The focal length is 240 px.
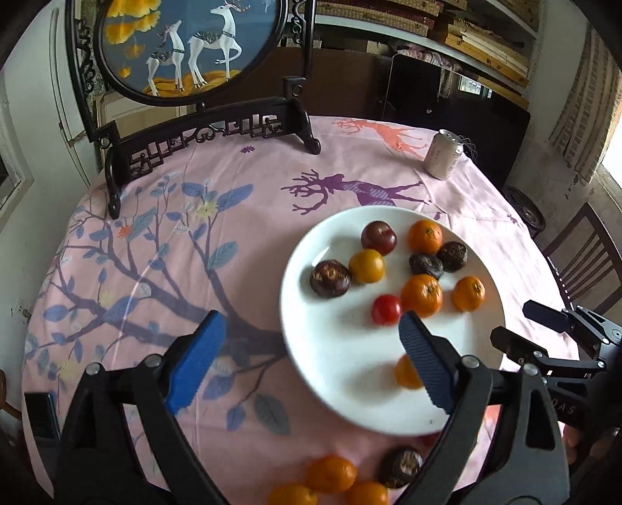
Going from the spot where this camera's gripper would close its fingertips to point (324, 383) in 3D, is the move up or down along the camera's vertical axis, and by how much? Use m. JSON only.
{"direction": "down", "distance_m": 0.072}

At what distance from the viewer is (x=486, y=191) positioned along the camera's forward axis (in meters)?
0.404

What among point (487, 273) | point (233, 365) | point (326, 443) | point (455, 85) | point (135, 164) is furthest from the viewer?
point (455, 85)

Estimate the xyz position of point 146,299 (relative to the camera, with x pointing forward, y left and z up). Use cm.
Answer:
(21.7, 18.4, -5.9)

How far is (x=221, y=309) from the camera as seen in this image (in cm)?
22.2

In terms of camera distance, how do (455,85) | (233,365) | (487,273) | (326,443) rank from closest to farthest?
(326,443) → (233,365) → (487,273) → (455,85)

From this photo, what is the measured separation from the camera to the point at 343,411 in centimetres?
14.6

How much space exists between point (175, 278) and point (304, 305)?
149 mm

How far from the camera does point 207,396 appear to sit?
0.168m

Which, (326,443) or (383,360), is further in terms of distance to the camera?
(383,360)

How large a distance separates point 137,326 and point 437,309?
31.3cm

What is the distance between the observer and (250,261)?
0.849ft

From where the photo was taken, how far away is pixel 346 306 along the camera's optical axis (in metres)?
0.231

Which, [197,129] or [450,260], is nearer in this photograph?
[450,260]

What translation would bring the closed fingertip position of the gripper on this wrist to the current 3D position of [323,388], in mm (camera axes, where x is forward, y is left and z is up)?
(29, -10, -74)

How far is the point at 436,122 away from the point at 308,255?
236.0 centimetres

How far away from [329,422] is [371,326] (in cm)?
10.2

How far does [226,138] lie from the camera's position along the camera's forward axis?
431 mm

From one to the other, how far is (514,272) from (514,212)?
0.577 ft

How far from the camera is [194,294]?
22.9cm

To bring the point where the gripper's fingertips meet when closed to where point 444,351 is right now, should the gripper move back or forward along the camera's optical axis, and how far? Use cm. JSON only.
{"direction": "back", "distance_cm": 5.5}

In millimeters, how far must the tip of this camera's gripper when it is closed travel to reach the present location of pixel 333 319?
99

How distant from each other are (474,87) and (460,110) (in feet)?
1.354

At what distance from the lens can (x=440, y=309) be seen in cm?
23.5

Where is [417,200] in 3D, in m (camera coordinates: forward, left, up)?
(0.352, -0.170, 0.074)

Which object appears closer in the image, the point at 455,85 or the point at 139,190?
the point at 139,190

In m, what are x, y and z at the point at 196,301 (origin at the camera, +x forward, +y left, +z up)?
(0.225, 0.119, -0.057)
